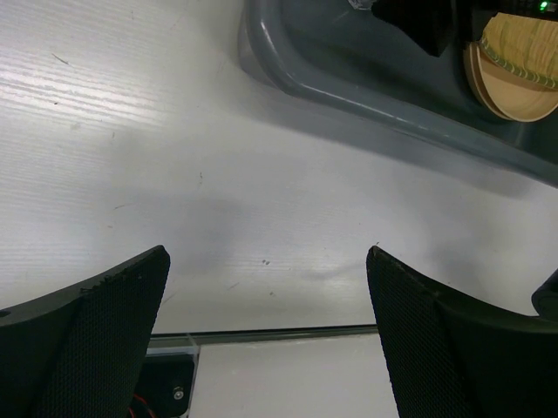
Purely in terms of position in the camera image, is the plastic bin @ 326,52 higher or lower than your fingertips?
higher
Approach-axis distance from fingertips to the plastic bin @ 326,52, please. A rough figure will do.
about 28 cm
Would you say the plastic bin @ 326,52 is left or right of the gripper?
right
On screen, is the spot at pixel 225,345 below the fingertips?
yes
